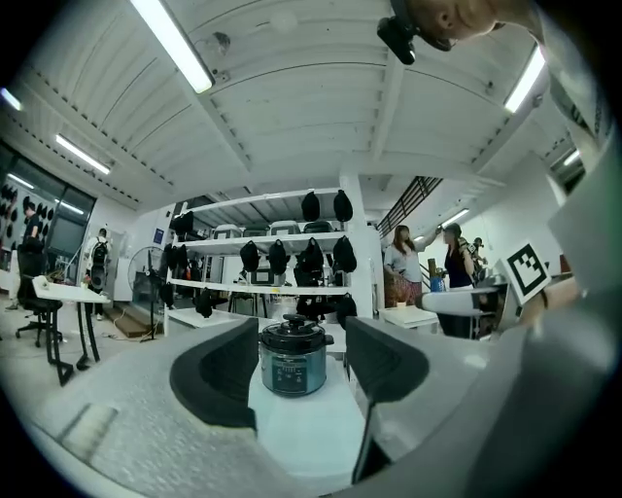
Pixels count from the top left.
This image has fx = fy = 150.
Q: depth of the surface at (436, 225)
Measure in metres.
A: Approx. 3.689 metres
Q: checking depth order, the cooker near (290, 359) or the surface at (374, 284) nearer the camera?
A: The cooker near (290, 359)
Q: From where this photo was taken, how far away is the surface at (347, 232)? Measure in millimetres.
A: Approx. 1112 millimetres
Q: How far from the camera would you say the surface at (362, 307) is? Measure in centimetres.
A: Approx. 135.6 centimetres
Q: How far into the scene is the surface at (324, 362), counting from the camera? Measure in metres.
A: Approx. 0.447 metres
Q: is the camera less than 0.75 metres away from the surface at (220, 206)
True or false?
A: False
